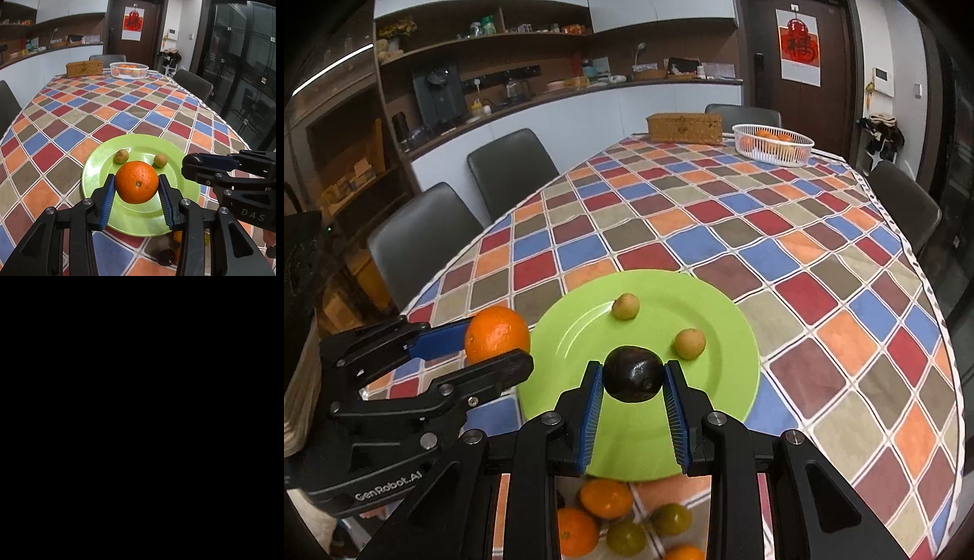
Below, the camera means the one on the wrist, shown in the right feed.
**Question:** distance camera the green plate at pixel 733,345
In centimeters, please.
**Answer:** Looks like 22.8 centimeters.

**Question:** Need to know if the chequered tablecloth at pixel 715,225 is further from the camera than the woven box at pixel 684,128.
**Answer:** Nope.

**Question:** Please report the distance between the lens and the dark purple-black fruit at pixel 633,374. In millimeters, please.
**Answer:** It's about 109 millimeters away.

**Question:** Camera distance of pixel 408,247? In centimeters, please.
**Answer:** The depth is 60.5 centimeters.

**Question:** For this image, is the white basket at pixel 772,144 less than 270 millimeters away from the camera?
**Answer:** Nope.

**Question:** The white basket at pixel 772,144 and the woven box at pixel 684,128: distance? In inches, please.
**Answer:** Straight line: 12.4 inches.

